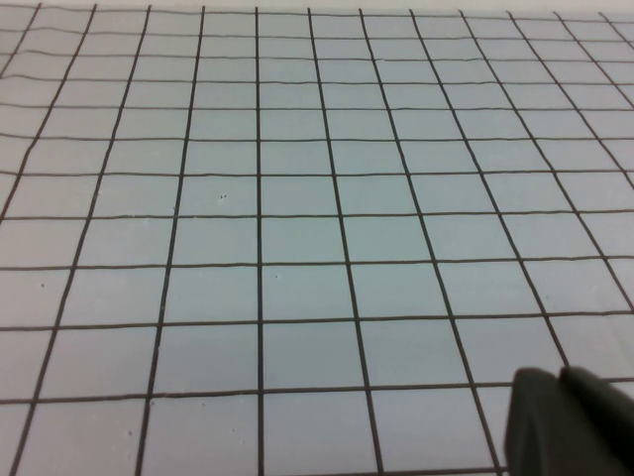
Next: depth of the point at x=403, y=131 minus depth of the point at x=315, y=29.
-13.1 centimeters
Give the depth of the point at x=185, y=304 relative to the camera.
38.3 centimeters
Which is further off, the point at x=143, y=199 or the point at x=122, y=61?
the point at x=122, y=61
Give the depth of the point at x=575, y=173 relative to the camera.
52.1 centimeters
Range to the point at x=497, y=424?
33.9 centimeters
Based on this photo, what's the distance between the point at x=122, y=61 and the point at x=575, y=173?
43.7 centimeters
